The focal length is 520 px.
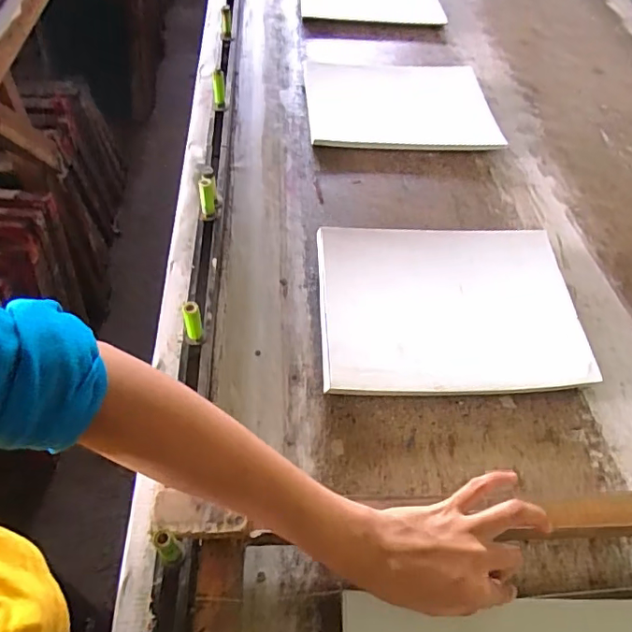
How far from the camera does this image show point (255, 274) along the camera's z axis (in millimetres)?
586

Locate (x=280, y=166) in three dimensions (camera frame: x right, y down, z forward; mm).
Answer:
(-47, -201, 699)

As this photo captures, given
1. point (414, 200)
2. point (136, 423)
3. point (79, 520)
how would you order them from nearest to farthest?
point (136, 423), point (414, 200), point (79, 520)

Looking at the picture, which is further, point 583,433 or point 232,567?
point 583,433

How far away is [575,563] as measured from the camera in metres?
0.430

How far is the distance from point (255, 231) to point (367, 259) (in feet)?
0.468

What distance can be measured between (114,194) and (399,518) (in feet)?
5.301

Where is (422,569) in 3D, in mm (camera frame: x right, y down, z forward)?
(70, 167, 343)

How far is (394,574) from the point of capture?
343 mm

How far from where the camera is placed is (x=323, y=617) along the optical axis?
0.391 m

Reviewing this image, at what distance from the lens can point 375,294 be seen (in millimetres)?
564

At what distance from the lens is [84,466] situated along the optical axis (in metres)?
1.259

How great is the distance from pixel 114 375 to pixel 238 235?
0.338 meters

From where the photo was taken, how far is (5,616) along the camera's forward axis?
37.6cm

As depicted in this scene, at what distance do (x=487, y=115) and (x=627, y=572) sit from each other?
0.696 meters

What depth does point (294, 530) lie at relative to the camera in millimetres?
337

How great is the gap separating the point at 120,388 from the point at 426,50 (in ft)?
2.926

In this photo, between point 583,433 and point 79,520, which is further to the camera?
point 79,520

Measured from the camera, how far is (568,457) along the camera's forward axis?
19.02 inches

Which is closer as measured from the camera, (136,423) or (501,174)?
(136,423)

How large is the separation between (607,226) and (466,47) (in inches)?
18.31

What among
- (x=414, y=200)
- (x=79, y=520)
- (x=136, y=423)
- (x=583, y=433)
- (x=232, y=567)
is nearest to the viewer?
(x=136, y=423)

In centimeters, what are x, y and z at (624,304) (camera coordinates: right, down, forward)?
(35.7, -1.3, 60.0)
